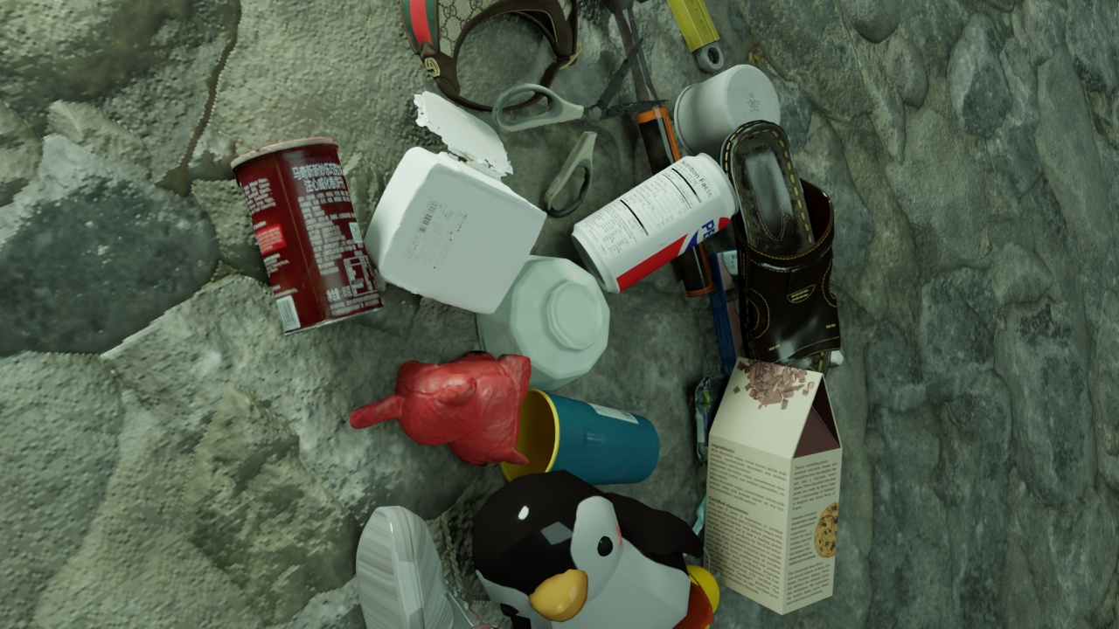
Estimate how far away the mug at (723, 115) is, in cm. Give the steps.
Edge pixels: (677, 139), (771, 81)
True size ≈ 11.1 cm
Apparent size = √((771 − 677)² + (139 − 81)²) = 110 px
Focal length ≈ 800 px
Depth = focal length × true size / apparent size = 800 × 11.1 / 110 = 80.7 cm
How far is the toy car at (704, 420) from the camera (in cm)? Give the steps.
Edge pixels: (723, 373), (699, 461)
True size ≈ 8.7 cm
Apparent size = √((723 − 699)² + (461 − 373)²) = 91 px
Depth = focal length × true size / apparent size = 800 × 8.7 / 91 = 76.5 cm
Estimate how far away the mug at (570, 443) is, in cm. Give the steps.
Edge pixels: (519, 433), (655, 467)
True size ≈ 11.6 cm
Apparent size = √((655 − 519)² + (467 − 433)²) = 140 px
Depth = focal length × true size / apparent size = 800 × 11.6 / 140 = 66.3 cm
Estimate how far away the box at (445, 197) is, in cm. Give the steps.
Edge pixels: (479, 118), (415, 295)
True size ≈ 14.4 cm
Apparent size = √((479 − 415)² + (295 − 118)²) = 188 px
Depth = focal length × true size / apparent size = 800 × 14.4 / 188 = 61.3 cm
